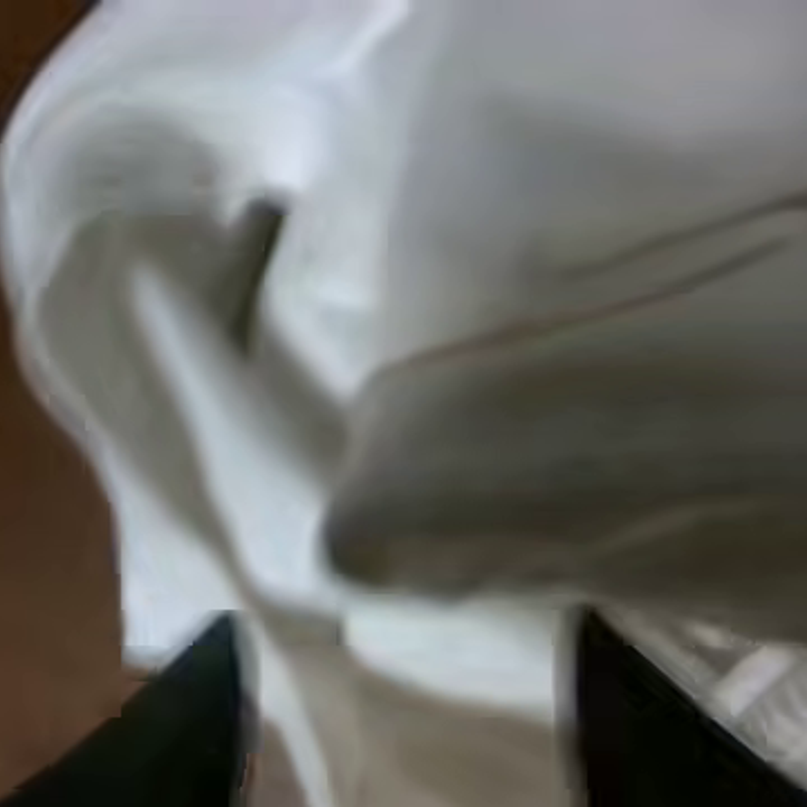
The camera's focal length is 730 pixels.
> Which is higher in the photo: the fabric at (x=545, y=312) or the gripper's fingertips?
the fabric at (x=545, y=312)
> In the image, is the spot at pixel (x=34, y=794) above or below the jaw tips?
below
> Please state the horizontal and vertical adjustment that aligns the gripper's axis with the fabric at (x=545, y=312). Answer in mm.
right: 32 millimetres, up: 21 millimetres
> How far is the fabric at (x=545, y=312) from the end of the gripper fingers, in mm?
94 millimetres
